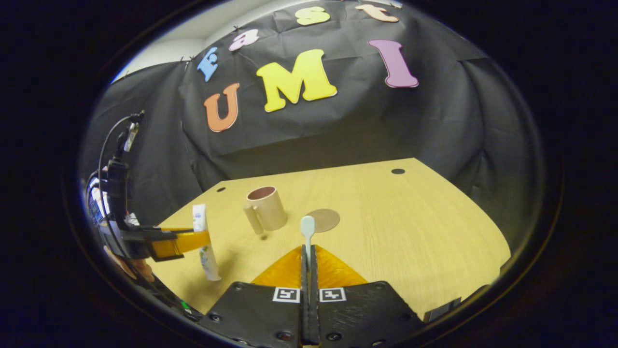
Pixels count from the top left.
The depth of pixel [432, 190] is 0.32 meters.
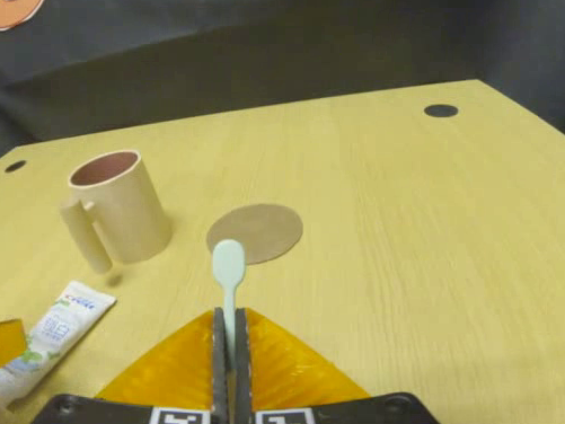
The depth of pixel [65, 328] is 0.23 meters.
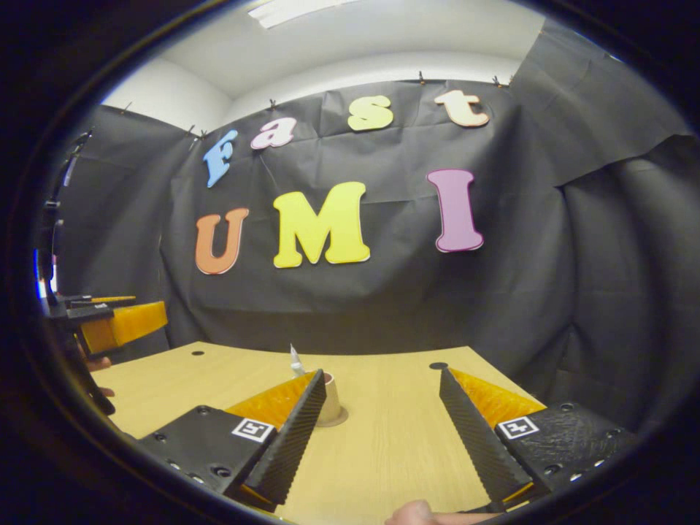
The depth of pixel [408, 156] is 0.72 meters.
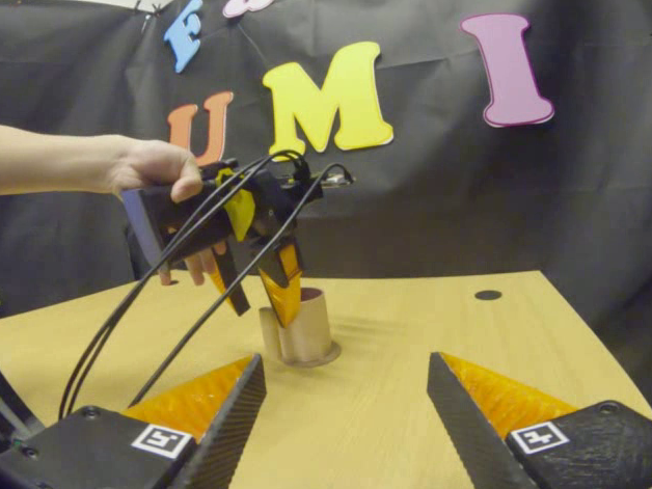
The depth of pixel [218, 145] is 0.94 meters.
